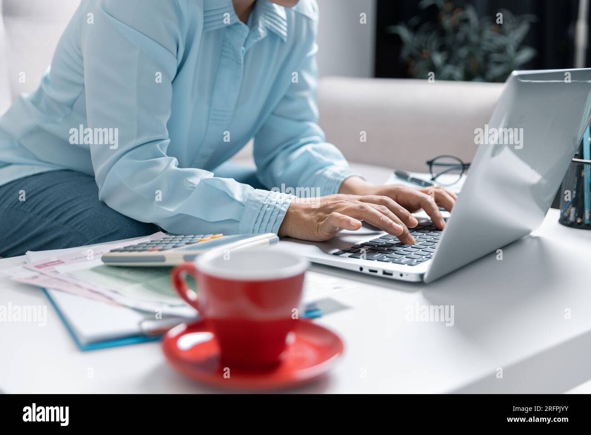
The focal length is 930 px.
### Depth of the red coffee cup near (246, 300) from the viewer?
0.712 m.

### Tell me the distance from the viewpoint to the red saucer near (287, 373).
0.728 m.

### For this image, is the laptop keyboard near (396, 247) less than 2 m away from the camera? Answer yes or no.
Yes.

### For this image, determine the depth of the calculator near (182, 249).
0.931 m.

### Depth of the blue notebook near (106, 321) from the viewer?
0.821 m.

### What is the distance between the blue notebook near (106, 321) and the laptop keyboard near (396, 247), measured point to point?
0.384 m.

### Check whether pixel (241, 318) lies at a greater depth than pixel (16, 151). Answer yes or no.
No.

